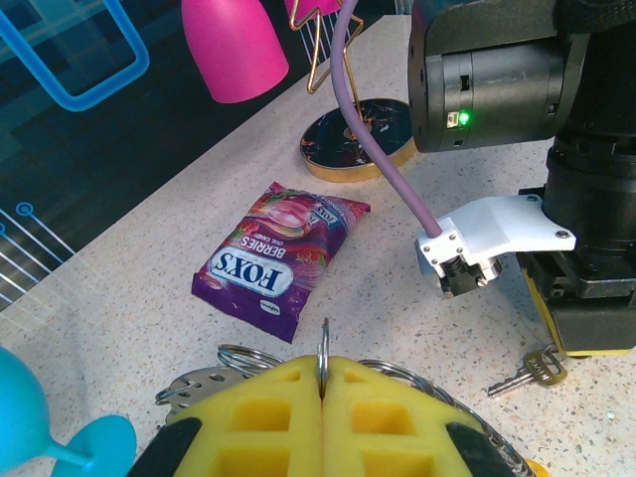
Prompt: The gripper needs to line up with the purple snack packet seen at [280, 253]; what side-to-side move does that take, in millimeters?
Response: left by 42

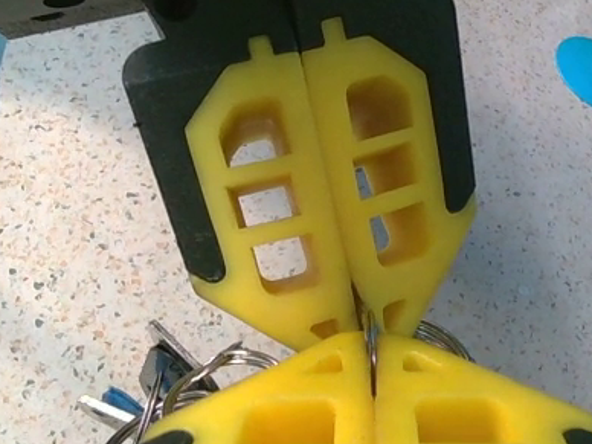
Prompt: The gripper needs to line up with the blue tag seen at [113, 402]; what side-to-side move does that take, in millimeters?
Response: left by 106

